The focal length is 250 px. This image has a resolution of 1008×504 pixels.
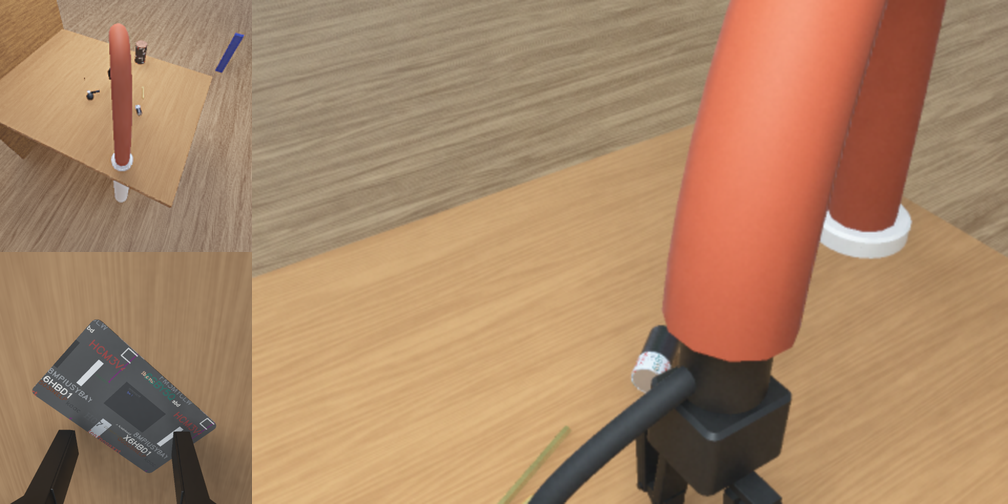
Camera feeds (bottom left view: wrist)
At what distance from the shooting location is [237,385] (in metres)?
0.121

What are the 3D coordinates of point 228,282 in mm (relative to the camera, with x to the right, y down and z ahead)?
(42, -39, 99)

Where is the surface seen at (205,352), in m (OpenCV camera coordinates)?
(0.037, -0.012, 0.114)

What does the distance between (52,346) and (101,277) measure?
3.9 centimetres

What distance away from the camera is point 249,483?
153 millimetres

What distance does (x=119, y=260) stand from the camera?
0.099 metres

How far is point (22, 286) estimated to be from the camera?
107 millimetres

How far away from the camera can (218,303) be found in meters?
0.103

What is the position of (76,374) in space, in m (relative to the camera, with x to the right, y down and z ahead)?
(-0.024, -0.002, 0.124)

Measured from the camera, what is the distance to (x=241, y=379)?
11.9cm

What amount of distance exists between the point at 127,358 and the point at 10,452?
0.095 metres

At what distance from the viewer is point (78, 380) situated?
0.412 feet

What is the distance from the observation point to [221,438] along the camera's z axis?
0.138 meters

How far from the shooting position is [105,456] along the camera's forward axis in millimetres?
151
